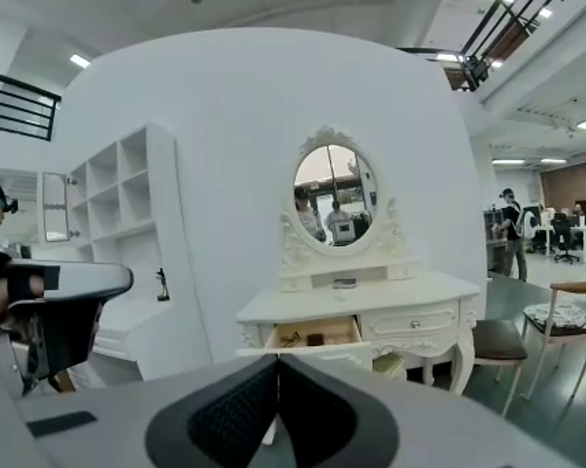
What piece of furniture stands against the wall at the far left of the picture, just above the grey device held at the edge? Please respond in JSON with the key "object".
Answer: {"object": "white shelving unit"}
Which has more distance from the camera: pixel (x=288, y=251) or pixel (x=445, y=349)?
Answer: Pixel (x=288, y=251) sits farther back.
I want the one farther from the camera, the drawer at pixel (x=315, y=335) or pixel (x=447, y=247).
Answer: Pixel (x=447, y=247) is further.
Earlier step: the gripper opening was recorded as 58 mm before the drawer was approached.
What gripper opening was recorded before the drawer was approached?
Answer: The recorded gripper opening was 58 mm.
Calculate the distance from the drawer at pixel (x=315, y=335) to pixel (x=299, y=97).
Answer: 126.0 centimeters
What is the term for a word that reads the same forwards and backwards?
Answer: A palindrome
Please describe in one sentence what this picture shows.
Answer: The picture shows a white vanity table with an oval mirror and an open drawer against a white wall, with shelves to the left and an office area with a person in the background to the right.
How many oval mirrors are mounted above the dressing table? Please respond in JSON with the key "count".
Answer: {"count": 1}
